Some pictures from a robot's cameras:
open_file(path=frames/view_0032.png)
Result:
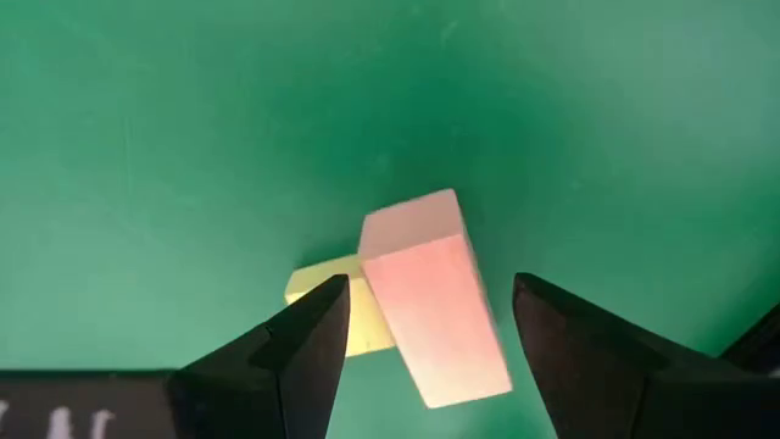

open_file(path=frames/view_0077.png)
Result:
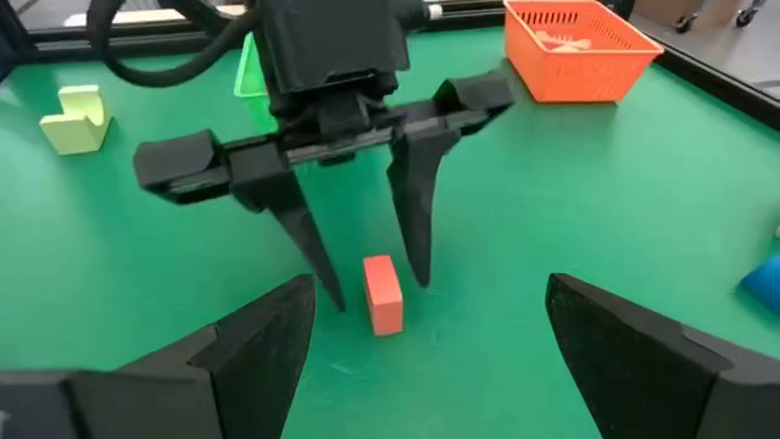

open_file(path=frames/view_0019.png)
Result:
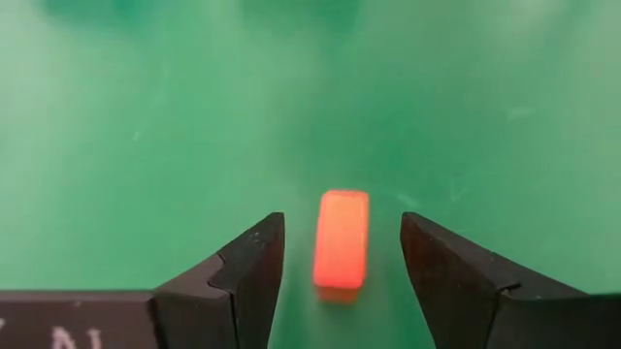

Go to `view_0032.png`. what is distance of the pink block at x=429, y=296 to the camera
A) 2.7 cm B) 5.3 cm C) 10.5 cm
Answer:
C
